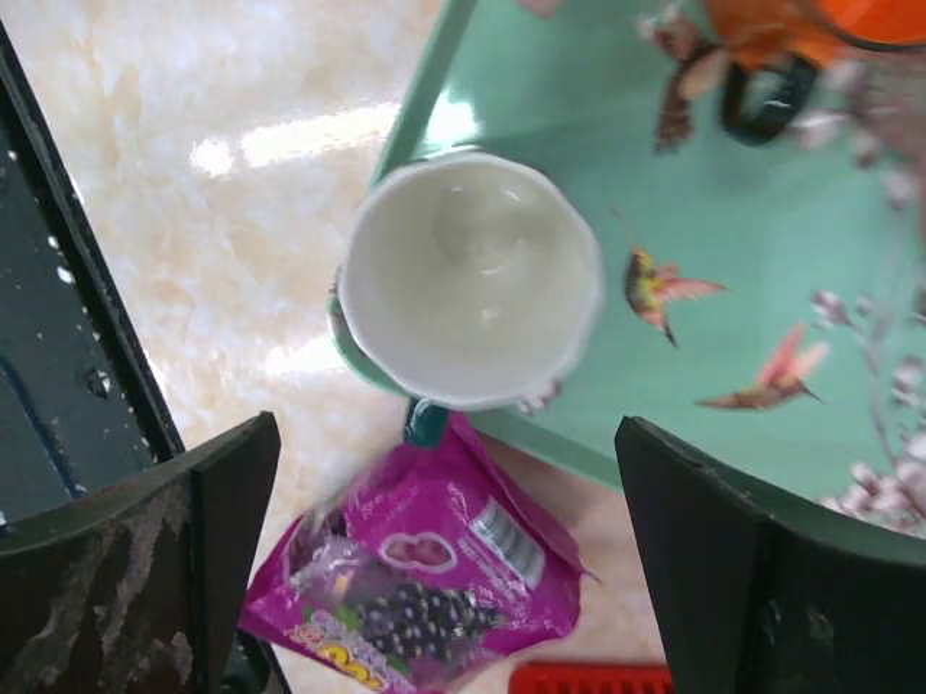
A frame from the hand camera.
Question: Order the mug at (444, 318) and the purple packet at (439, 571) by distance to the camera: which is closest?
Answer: mug

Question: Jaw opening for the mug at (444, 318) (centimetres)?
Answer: 8.3

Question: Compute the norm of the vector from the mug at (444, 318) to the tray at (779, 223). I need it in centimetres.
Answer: 17.7

